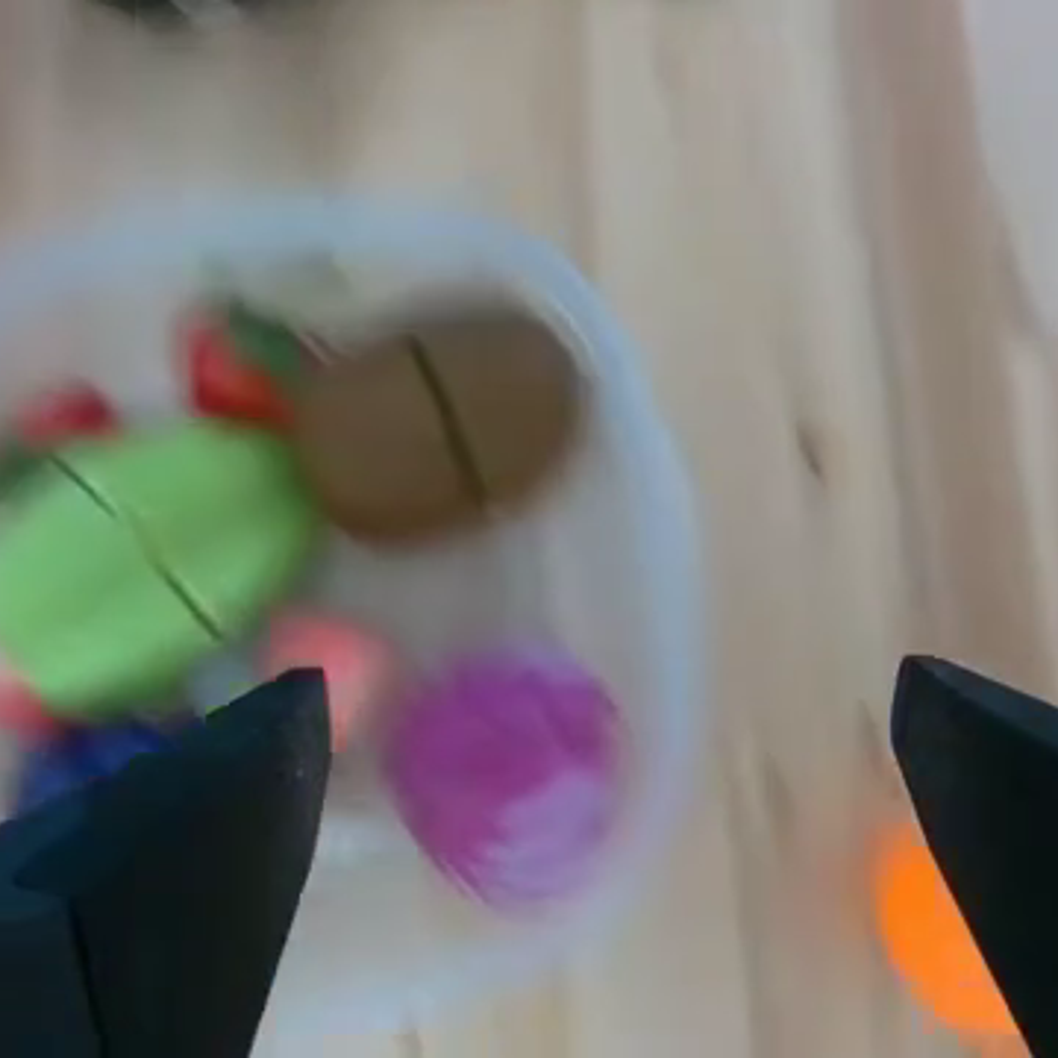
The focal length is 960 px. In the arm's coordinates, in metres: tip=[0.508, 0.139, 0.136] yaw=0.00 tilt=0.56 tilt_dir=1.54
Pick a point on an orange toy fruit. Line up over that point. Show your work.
Orange toy fruit: at (933, 950)
Where the gripper would land: (566, 720)
Offset right in the picture ≈ 0.077 m
Offset up in the picture ≈ -0.048 m
Picture right, in the arm's axes = (cos(yaw), sin(yaw)) = (cos(0.00), sin(0.00)) = (1.000, 0.000)
Picture up, in the arm's axes = (-sin(yaw), cos(yaw)) = (0.000, 1.000)
Move = offset right × picture right + offset up × picture up = 0.077 × (1.000, 0.000) + (-0.048) × (0.000, 1.000) = (0.077, -0.048) m
New position = tip + move = (0.508, 0.139) + (0.077, -0.048) = (0.585, 0.091) m
Length of the move = √(0.077² + (-0.048)²) = 0.091 m
Lined up already (within 0.02 m)? 0.091 ≥ 0.02, so no
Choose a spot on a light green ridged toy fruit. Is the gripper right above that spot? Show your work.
Light green ridged toy fruit: at (142, 553)
Where the gripper would land: (566, 720)
Offset right in the picture ≈ -0.086 m
Offset up in the picture ≈ 0.033 m
Picture right, in the arm's axes = (cos(yaw), sin(yaw)) = (cos(0.00), sin(0.00)) = (1.000, 0.000)
Picture up, in the arm's axes = (-sin(yaw), cos(yaw)) = (0.000, 1.000)
Move = offset right × picture right + offset up × picture up = -0.086 × (1.000, 0.000) + 0.033 × (0.000, 1.000) = (-0.086, 0.033) m
New position = tip + move = (0.508, 0.139) + (-0.086, 0.033) = (0.422, 0.172) m
Length of the move = √((-0.086)² + 0.033²) = 0.092 m
Lined up (within 0.02 m)? 0.092 ≥ 0.02, so no
